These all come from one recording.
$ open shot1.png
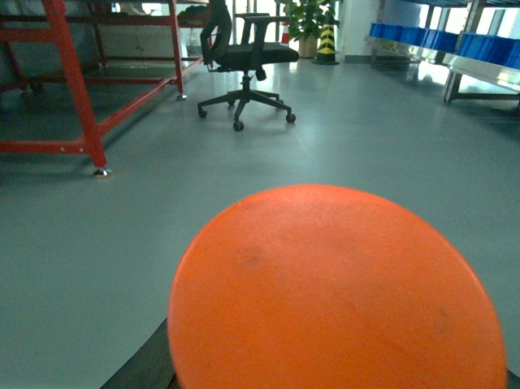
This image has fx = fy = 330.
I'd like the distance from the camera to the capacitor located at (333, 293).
2.7 inches.

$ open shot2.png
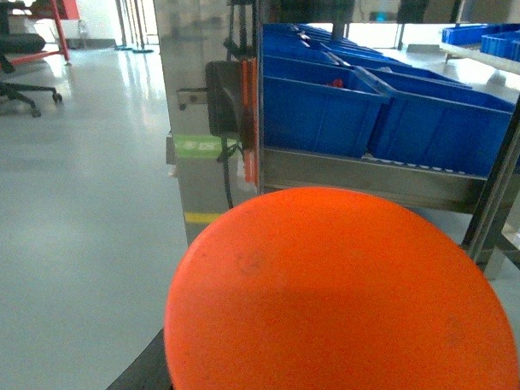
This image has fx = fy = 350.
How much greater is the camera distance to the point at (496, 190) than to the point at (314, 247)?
27.8 inches.

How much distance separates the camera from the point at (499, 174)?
30.3 inches.

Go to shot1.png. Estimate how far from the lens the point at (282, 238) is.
3.1 inches.

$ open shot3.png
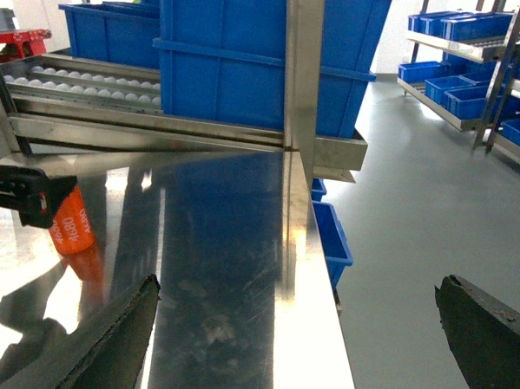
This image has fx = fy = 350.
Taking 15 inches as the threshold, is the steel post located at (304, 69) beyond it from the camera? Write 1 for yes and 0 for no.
1

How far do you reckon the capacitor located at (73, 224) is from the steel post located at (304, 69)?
18.9 inches.

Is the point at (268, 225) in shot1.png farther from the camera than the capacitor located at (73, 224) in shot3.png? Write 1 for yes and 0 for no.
0

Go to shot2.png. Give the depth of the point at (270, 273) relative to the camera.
2.8 inches.

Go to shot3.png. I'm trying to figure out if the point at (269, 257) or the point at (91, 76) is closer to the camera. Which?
The point at (269, 257).

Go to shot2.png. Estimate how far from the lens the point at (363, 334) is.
2.5 inches.

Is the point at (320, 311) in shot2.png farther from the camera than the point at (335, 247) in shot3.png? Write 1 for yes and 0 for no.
0

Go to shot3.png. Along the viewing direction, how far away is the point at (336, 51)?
28.8 inches.

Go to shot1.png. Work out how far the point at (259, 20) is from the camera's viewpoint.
68.6 inches.

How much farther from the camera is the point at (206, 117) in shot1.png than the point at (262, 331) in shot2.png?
83.1 inches.

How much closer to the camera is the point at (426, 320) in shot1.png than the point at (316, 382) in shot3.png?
8.6 inches.

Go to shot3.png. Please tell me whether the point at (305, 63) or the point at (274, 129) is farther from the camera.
The point at (274, 129).

